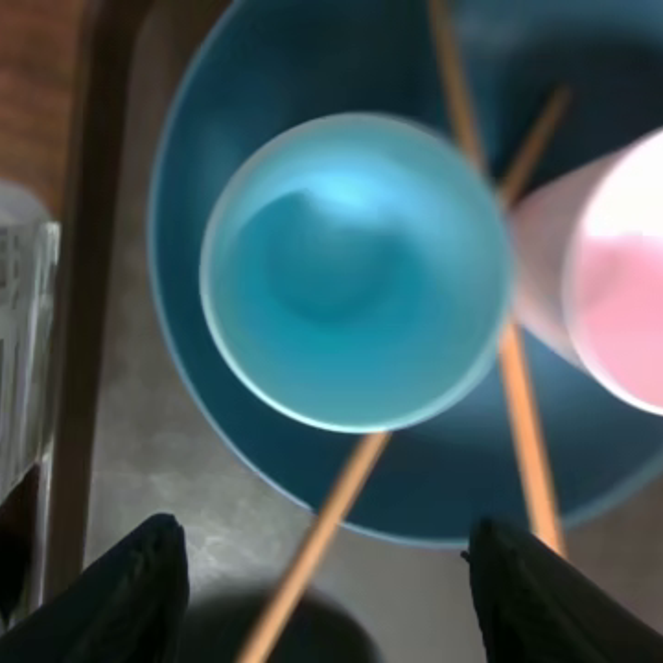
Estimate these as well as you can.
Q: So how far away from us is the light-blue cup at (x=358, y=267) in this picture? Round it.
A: It's roughly 22 cm from the lens.
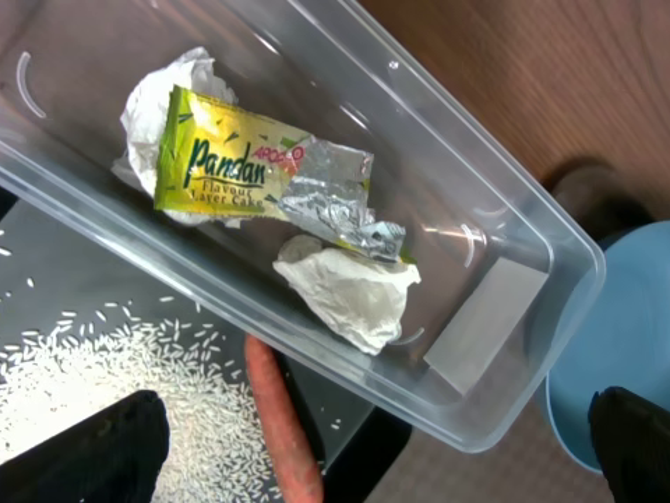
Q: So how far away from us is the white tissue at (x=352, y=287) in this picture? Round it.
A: It's roughly 26 cm from the lens.
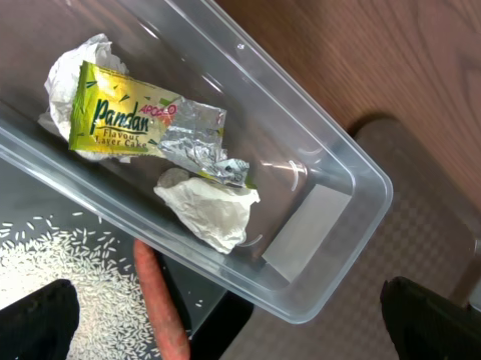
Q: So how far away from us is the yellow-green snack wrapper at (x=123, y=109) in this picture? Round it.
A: It's roughly 22 cm from the lens.
